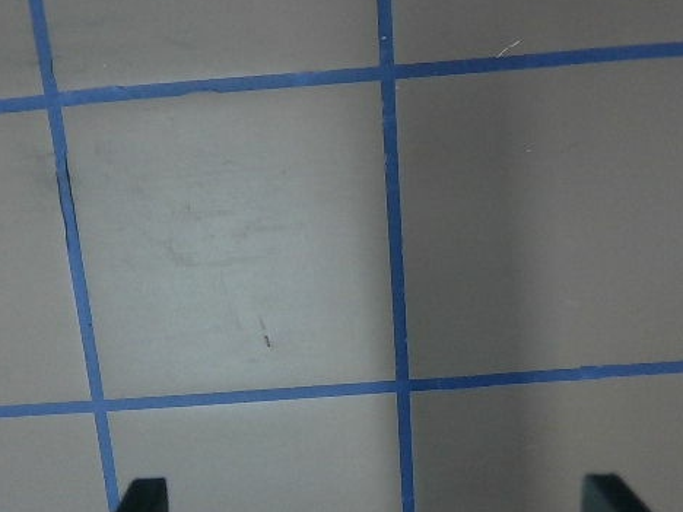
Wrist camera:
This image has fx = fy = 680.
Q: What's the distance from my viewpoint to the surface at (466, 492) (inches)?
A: Somewhere near 21.8 in.
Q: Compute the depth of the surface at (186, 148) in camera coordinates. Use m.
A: About 0.486 m.
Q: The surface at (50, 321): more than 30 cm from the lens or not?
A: Yes.
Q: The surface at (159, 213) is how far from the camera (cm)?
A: It's 49.7 cm away.
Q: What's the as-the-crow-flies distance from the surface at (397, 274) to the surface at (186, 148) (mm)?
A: I'd say 182 mm.
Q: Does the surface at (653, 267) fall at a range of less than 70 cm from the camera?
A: Yes.
